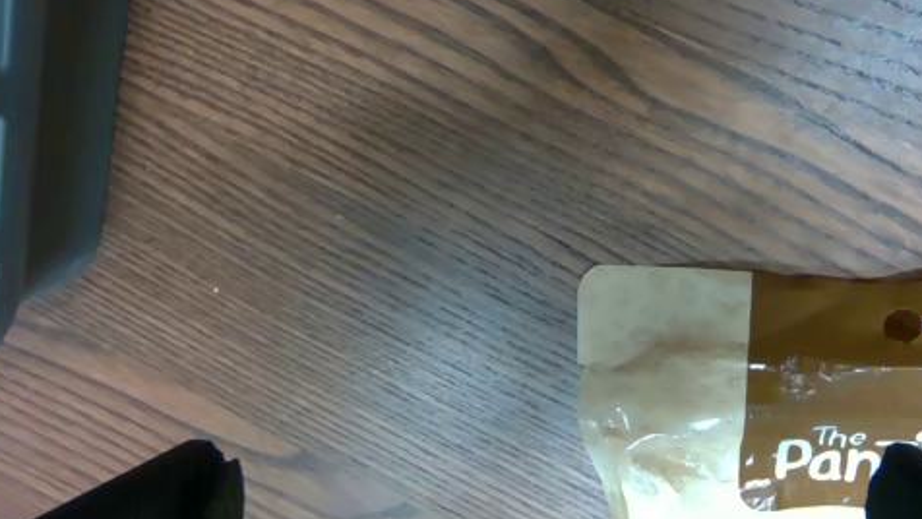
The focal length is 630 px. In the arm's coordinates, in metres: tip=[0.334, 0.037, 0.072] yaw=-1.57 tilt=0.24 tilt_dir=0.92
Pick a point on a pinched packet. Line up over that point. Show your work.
Pinched packet: at (760, 374)
Going straight down, the gripper lands at: (584, 293)
Gap right in the picture ≈ 0.044 m
Gap up in the picture ≈ -0.012 m
Picture right, in the arm's axes = (cos(yaw), sin(yaw)) = (cos(-1.57), sin(-1.57)) = (0.001, -1.000)
Picture up, in the arm's axes = (-sin(yaw), cos(yaw)) = (1.000, 0.001)
Move = gap right · picture right + gap up · picture up = 0.044 · (0.001, -1.000) + (-0.012) · (1.000, 0.001) = (-0.012, -0.044) m
Goal = tip + move = (0.334, 0.037) + (-0.012, -0.044) = (0.322, -0.007) m
Distance to move = √((-0.012)² + (-0.044)²) = 0.046 m
Lined up to begin with (within 0.02 m)? 0.046 ≥ 0.02, so no
